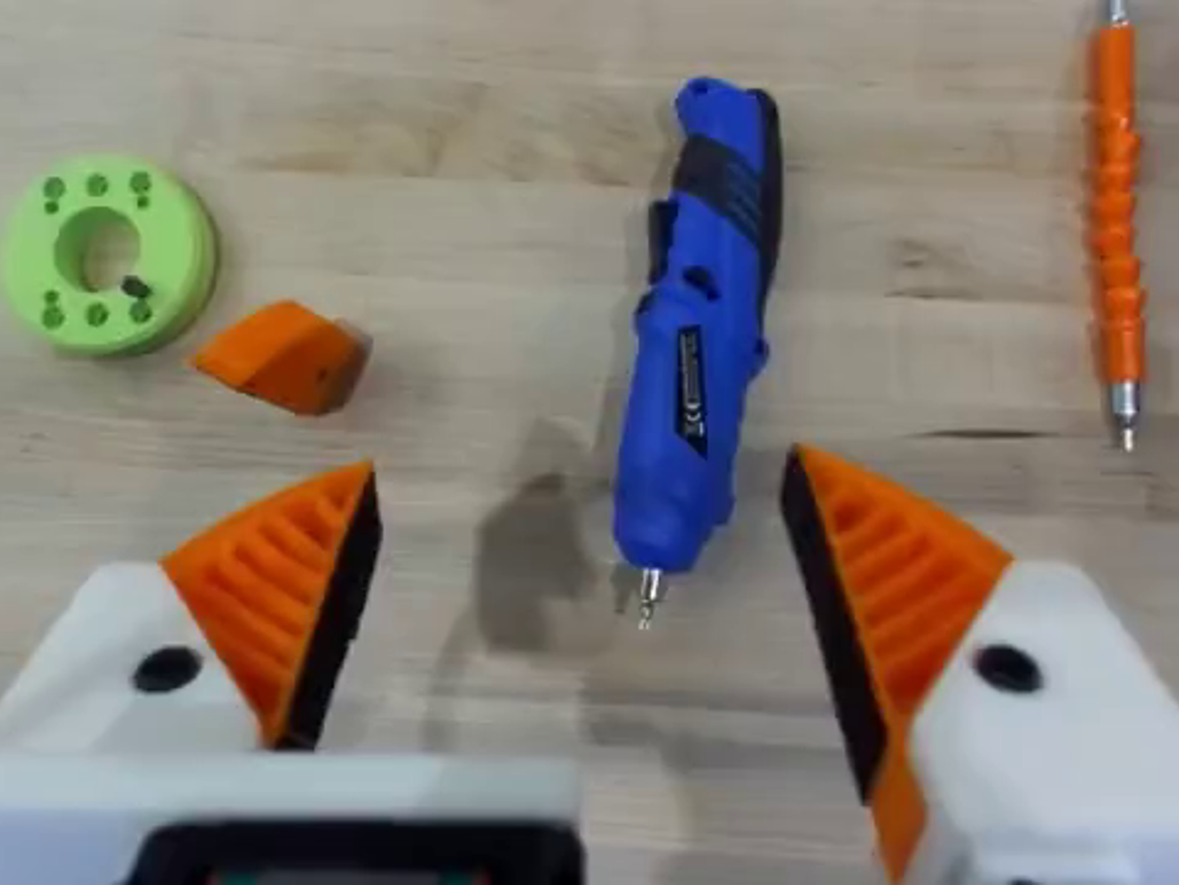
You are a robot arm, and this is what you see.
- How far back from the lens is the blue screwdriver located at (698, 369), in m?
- 0.350 m
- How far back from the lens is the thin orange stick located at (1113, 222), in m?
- 0.383 m
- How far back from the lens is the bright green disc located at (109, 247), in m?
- 0.407 m
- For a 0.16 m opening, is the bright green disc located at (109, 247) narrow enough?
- yes
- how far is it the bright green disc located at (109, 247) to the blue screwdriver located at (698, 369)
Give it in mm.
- 271 mm
